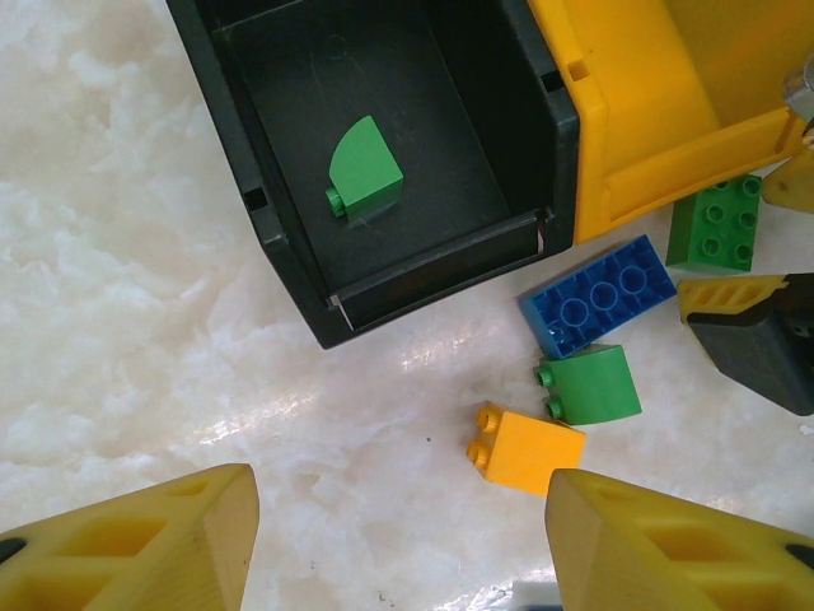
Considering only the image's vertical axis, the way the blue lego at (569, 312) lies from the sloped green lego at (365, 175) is down.
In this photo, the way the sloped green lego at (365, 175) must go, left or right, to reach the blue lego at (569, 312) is right.
